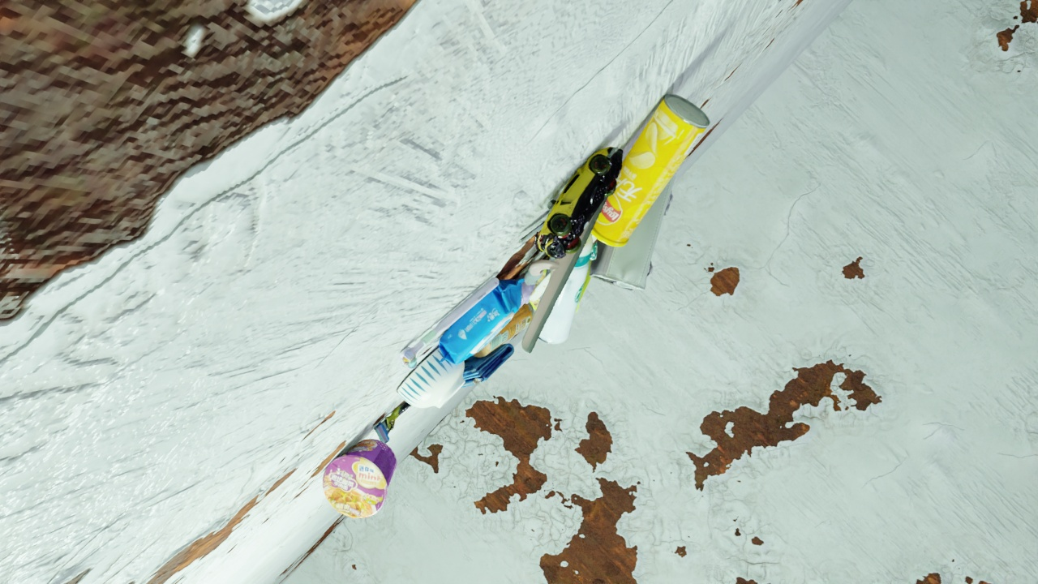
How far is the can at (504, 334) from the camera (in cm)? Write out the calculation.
Edges: (531, 306), (481, 357)
True size ≈ 12.2 cm
Size in the image = √((531 - 481)² + (357 - 306)²) = 71 px
Focal length ≈ 740 px
Distance from the camera = focal length · true size / size in the image = 740 · 12.2 / 71 = 127.2 cm
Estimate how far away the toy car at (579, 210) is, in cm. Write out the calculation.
Edges: (615, 148), (545, 256)
True size ≈ 15.4 cm
Size in the image = √((615 - 545)² + (256 - 148)²) = 129 px
Distance from the camera = focal length · true size / size in the image = 740 · 15.4 / 129 = 88.3 cm
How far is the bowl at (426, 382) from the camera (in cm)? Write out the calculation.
Edges: (417, 407), (463, 361)
True size ≈ 10.2 cm
Size in the image = √((463 - 417)² + (407 - 361)²) = 65 px
Distance from the camera = focal length · true size / size in the image = 740 · 10.2 / 65 = 116.1 cm
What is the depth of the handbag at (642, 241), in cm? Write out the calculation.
Edges: (670, 181), (635, 289)
True size ≈ 18.7 cm
Size in the image = √((670 - 635)² + (289 - 181)²) = 114 px
Distance from the camera = focal length · true size / size in the image = 740 · 18.7 / 114 = 121.4 cm
